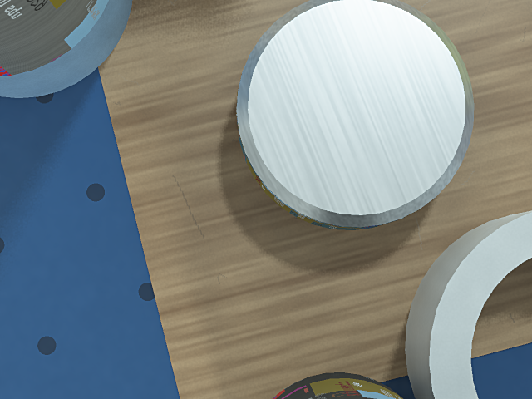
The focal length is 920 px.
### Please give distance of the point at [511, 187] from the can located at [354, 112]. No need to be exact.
8 cm

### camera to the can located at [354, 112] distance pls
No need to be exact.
32 cm

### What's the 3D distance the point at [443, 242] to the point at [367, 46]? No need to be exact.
8 cm

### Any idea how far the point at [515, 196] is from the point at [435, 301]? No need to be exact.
7 cm

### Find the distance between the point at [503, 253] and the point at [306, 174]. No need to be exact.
7 cm

